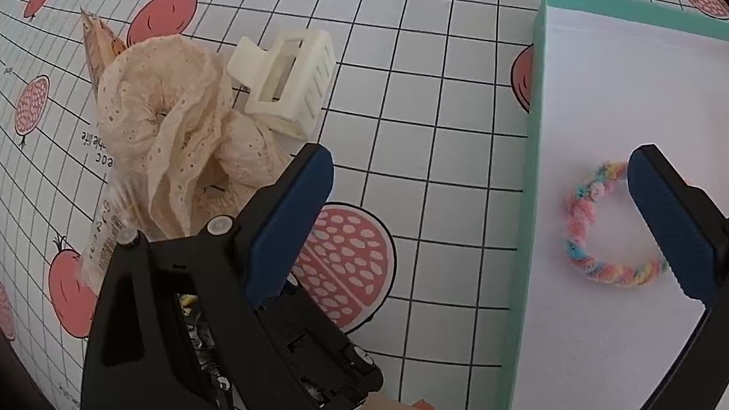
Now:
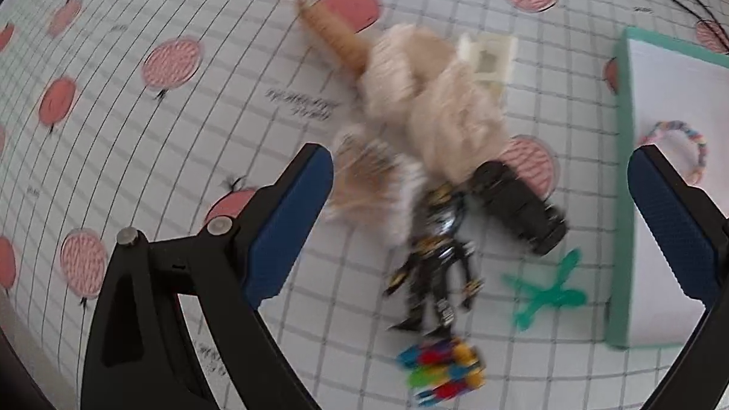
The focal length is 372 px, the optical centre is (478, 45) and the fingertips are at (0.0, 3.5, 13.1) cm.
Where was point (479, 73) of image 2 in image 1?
[261, 99]
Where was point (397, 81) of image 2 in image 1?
[127, 128]
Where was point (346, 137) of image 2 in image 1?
[106, 203]
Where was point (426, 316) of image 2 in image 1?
out of view
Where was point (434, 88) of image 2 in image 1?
[156, 140]
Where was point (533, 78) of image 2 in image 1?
[377, 95]
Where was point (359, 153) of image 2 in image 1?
[113, 227]
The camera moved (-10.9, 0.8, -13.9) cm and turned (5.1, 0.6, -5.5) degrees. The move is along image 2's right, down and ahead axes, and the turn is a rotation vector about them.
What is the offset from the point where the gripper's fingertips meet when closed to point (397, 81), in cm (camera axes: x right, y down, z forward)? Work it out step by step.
Same point in image 1: (127, 128)
Lens distortion: too large to triangulate
Depth by eye ≈ 24.0 cm
Right of the camera = (x - centre x) × depth / focal length = (397 - 478) × 24.0 / 372 = -5.2 cm
Down from the camera = (y - centre y) × depth / focal length = (81 - 45) × 24.0 / 372 = 2.3 cm
Offset = (right, down, depth) - fingertips = (-5.2, 2.3, 24.0) - (0.0, 3.5, 13.1) = (-5.2, -1.2, 10.9) cm
Is that point where the fingertips would close? no
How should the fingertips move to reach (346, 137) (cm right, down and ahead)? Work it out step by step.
Same point in image 1: (106, 203)
Lens distortion: too large to triangulate
Depth by eye ≈ 23.1 cm
Right of the camera ≈ -8.7 cm
Down from the camera ≈ 6.1 cm
Offset = (right, down, depth) - fingertips = (-8.7, 6.1, 23.1) - (0.0, 3.5, 13.1) = (-8.7, 2.6, 10.0) cm
Is that point where the fingertips would close? no
